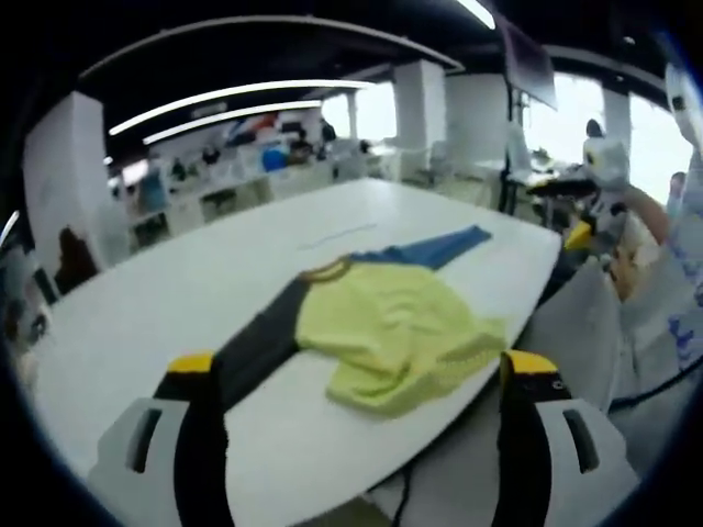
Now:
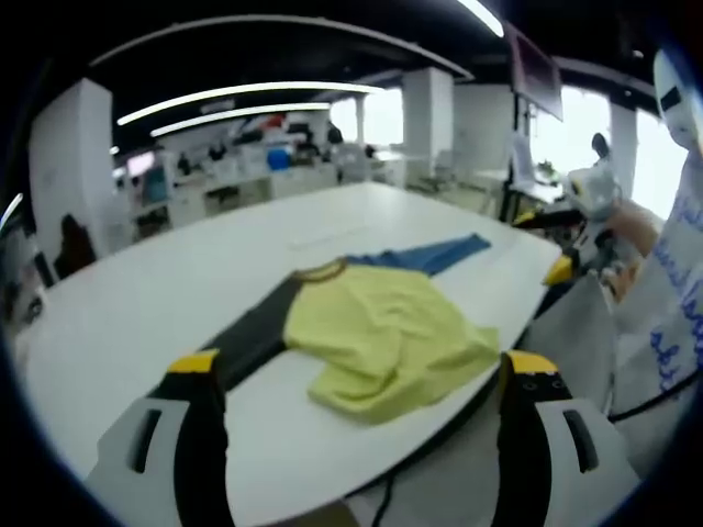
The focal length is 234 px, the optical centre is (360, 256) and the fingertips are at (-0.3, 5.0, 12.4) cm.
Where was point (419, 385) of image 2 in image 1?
[431, 377]
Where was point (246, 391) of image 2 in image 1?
[263, 393]
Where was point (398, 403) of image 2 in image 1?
[412, 396]
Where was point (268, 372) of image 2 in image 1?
[284, 374]
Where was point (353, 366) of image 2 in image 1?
[366, 363]
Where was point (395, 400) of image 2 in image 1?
[410, 393]
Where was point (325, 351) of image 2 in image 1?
[338, 350]
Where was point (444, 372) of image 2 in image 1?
[455, 363]
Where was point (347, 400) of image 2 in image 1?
[363, 396]
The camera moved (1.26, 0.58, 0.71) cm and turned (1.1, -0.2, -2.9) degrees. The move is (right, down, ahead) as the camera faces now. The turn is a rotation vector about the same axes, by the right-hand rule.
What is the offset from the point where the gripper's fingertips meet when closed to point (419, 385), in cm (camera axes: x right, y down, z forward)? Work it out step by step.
Same point in image 1: (431, 377)
Lens distortion: too large to triangulate
Depth ≈ 26.7 cm
Right of the camera ≈ 7.7 cm
Down from the camera ≈ 17.0 cm
From the fingertips = (right, down, depth) − fingertips = (7.7, 17.0, 26.7) − (-0.3, 5.0, 12.4) = (8.0, 12.0, 14.3) cm
Between the fingers? no
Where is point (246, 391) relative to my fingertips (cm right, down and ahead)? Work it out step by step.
Same point in image 1: (263, 393)
Lens distortion: too large to triangulate
Depth ≈ 26.4 cm
Right of the camera ≈ -16.2 cm
Down from the camera ≈ 19.2 cm
From the fingertips = (right, down, depth) − fingertips = (-16.2, 19.2, 26.4) − (-0.3, 5.0, 12.4) = (-15.9, 14.2, 14.0) cm
Between the fingers? no
